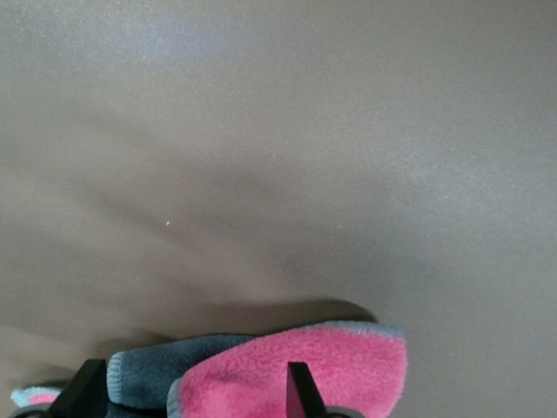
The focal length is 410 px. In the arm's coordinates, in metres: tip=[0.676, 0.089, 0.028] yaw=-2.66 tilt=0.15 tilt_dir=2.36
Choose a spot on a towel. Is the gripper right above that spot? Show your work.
Towel: pixel (227, 414)
Spot straight below the gripper: (199, 377)
Error right in the image ≈ 0.011 m
Error up in the image ≈ -0.014 m
Image right, in the arm's axes = (cos(yaw), sin(yaw)) = (cos(-2.66), sin(-2.66)) = (-0.886, -0.463)
Image up, in the arm's axes = (-sin(yaw), cos(yaw)) = (0.463, -0.886)
Move = error right × image right + error up × image up = 0.011 × (-0.886, -0.463) + (-0.014) × (0.463, -0.886) = (-0.016, 0.007) m
Goal = tip + move = (0.676, 0.089) + (-0.016, 0.007) = (0.660, 0.096) m
Length of the move = √((-0.016)² + 0.007²) = 0.017 m
Lined up (within 0.02 m)? 0.017 < 0.02, so yes
